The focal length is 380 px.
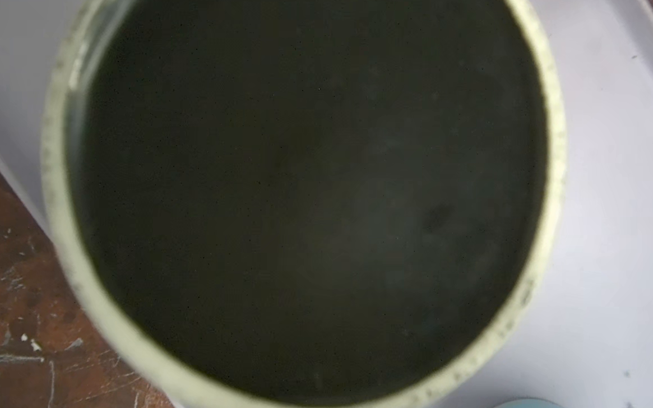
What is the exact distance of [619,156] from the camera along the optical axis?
0.188 metres

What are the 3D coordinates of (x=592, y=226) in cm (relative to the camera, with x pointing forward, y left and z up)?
(19.0, -13.3, -1.0)

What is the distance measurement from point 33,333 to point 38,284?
19mm

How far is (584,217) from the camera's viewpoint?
18.9cm

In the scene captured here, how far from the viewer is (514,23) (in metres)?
0.058

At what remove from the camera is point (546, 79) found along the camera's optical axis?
59 millimetres

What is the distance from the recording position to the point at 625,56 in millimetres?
182

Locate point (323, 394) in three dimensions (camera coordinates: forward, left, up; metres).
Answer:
(0.060, 0.000, -0.026)

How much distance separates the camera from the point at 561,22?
17.7 cm

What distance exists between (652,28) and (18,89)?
28.9cm

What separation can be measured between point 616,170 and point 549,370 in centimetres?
9.9

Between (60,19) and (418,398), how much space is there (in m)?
0.187

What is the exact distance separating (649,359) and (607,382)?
26 mm

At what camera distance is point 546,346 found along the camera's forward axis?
19.4cm

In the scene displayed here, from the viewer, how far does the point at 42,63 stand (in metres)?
0.155

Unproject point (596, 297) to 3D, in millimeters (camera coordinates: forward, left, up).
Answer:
(194, -135, -43)

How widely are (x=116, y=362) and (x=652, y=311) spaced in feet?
0.851

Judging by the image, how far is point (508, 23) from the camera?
0.058 m
